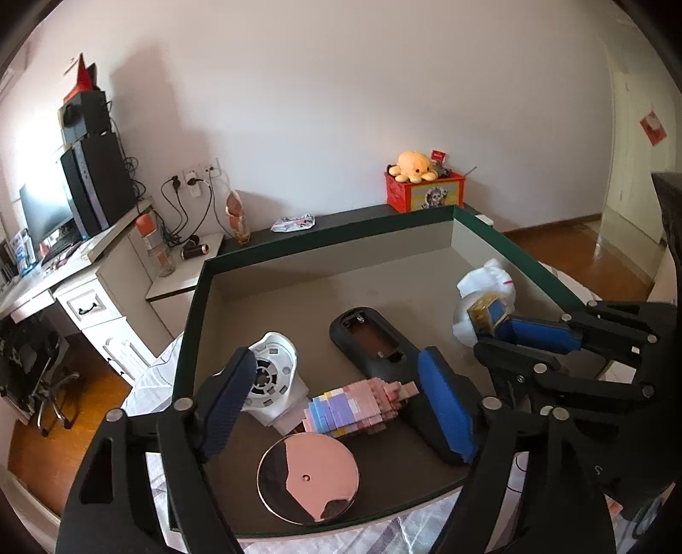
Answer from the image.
The picture puts the spot at pixel (507, 212) at a depth of 1418 millimetres.
The extra depth of the spot at pixel (259, 200) over the spot at pixel (149, 347) is 321 millimetres.
From the lens, the spot at pixel (218, 315) is about 226 millimetres away.
Checking the spot at pixel (520, 173) against the spot at pixel (215, 241), the one with less depth is the spot at pixel (215, 241).
